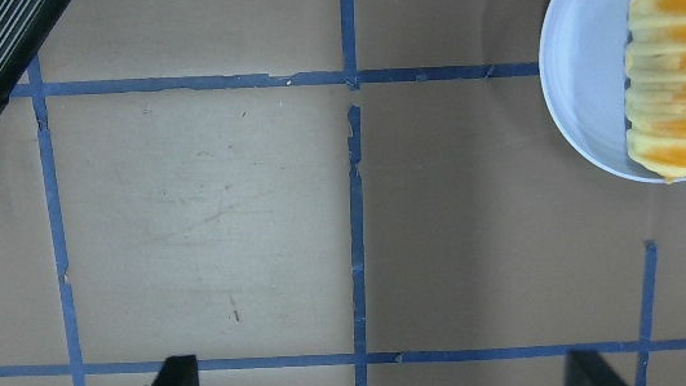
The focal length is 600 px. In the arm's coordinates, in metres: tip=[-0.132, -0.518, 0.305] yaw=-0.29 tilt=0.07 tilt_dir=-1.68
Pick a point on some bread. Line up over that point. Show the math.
Bread: at (680, 67)
Going straight down, the gripper lands at: (344, 155)
Offset right in the image ≈ 0.228 m
Offset up in the image ≈ 0.064 m
Image right, in the arm's axes = (cos(yaw), sin(yaw)) = (cos(-0.29), sin(-0.29)) = (0.958, -0.286)
Image up, in the arm's axes = (-sin(yaw), cos(yaw)) = (0.286, 0.958)
Move = offset right * image right + offset up * image up = 0.228 * (0.958, -0.286) + 0.064 * (0.286, 0.958) = (0.237, -0.004) m
Target = tip + move = (-0.132, -0.518) + (0.237, -0.004) = (0.105, -0.522) m
Length of the move = sqrt(0.237^2 + (-0.004)^2) = 0.237 m
Already lined up (within 0.02 m)? 0.237 >= 0.02, so no
